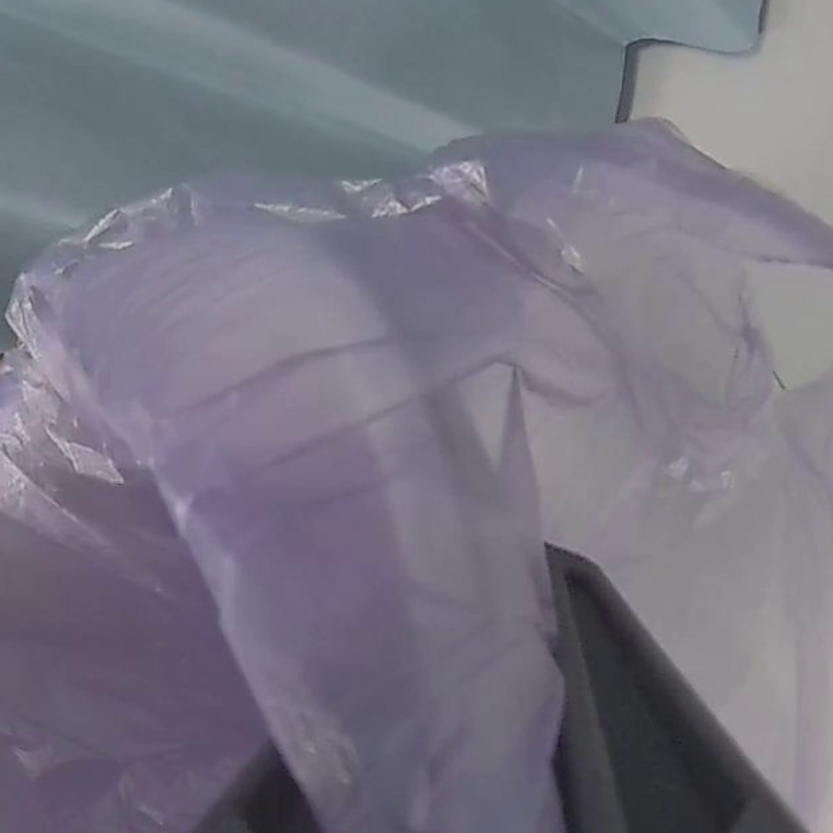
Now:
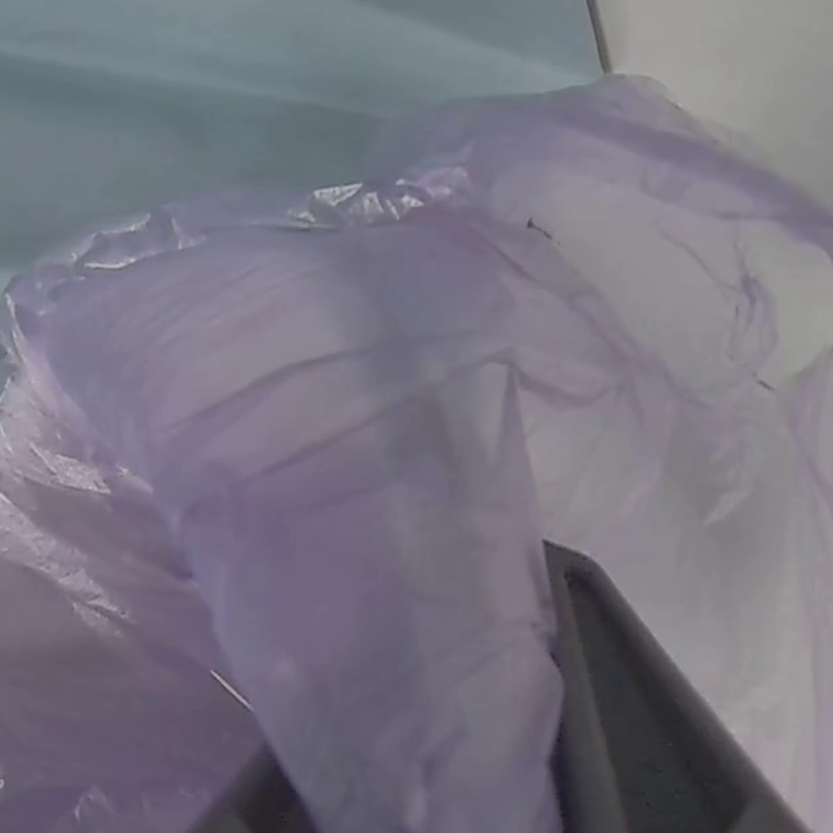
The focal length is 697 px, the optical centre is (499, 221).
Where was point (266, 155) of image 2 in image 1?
out of view
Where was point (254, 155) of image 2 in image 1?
out of view
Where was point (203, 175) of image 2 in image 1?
out of view
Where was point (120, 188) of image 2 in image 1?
out of view
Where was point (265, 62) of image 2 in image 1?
out of view
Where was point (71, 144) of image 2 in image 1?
out of view
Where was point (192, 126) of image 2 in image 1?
out of view
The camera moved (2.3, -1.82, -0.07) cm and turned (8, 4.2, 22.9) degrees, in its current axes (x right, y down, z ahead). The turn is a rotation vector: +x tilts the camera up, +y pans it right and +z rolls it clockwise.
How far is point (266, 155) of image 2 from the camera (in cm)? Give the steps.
Match in image 1: out of view, so can't triangulate
Estimated depth ≈ 47.7 cm
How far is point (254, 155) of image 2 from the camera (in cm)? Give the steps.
Match in image 1: out of view, so can't triangulate
Estimated depth ≈ 47.2 cm
